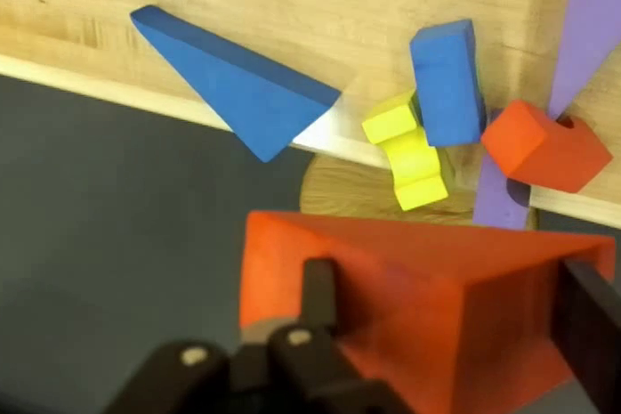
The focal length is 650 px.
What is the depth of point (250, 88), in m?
0.48
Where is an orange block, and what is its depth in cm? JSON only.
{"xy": [549, 153], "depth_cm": 39.6}
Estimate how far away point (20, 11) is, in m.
0.54
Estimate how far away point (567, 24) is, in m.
0.39
